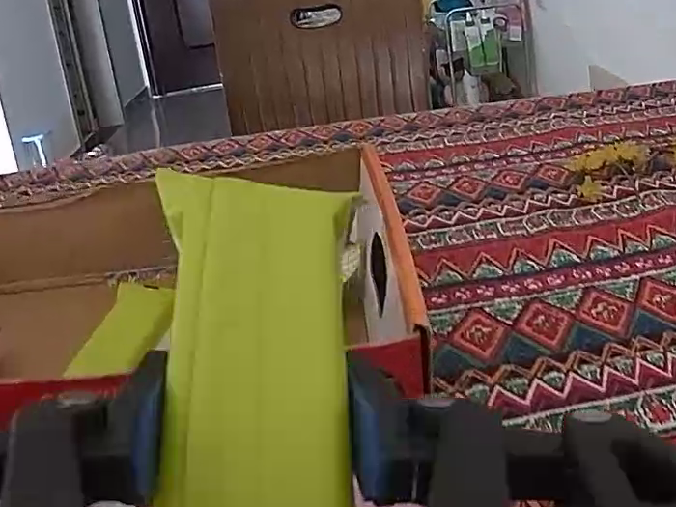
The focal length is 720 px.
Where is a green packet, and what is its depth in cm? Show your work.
Position in the image: (256, 352)
Edges: (168, 366), (345, 370)
Size in the image = sqrt((345 - 168)**2 + (370 - 366)**2) = 177 px
Actual size ~ 3.0 cm
Distance from the camera = focal length * actual size / size in the image = 720 * 3.0 / 177 = 12.2 cm
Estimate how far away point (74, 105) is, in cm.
366.5
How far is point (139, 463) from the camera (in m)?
0.093
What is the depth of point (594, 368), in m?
0.306
